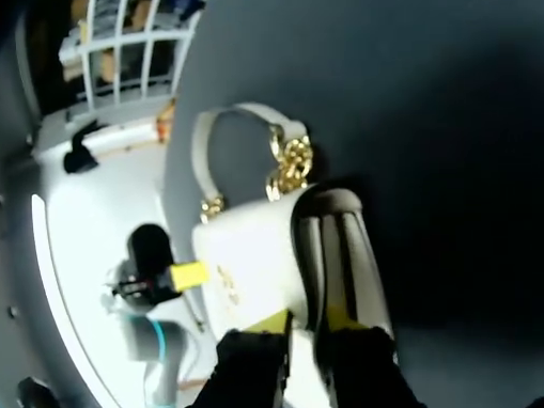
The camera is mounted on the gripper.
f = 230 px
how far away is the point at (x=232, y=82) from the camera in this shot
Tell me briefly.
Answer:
Maybe 7.1 inches.
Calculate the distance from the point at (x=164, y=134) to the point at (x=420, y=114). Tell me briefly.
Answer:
Around 135.1 inches.
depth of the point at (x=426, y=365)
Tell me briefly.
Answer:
It's roughly 3.1 inches from the lens.
